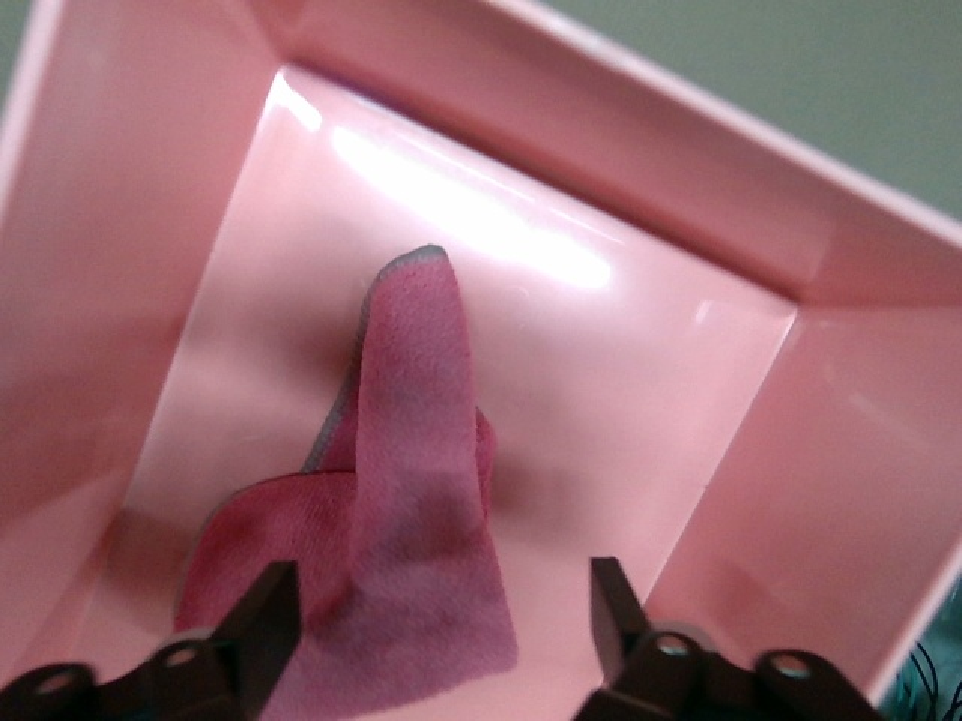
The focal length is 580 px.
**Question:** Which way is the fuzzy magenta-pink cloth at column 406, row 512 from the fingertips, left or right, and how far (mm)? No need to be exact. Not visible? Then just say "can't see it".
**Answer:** 13 millimeters to the left

